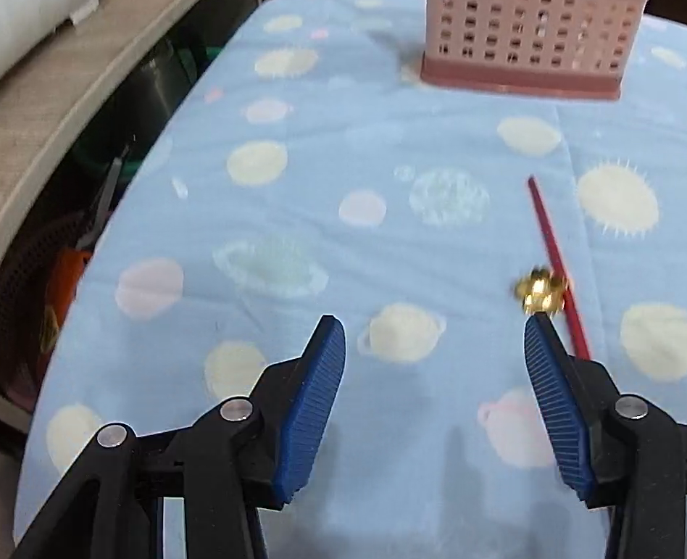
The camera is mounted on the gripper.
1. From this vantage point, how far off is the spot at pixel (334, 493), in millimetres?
190
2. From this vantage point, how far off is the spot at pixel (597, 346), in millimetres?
209
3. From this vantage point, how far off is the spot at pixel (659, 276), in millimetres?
224
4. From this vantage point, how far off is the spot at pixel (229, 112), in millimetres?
349
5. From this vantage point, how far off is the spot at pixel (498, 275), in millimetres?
242
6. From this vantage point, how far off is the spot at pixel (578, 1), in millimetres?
252
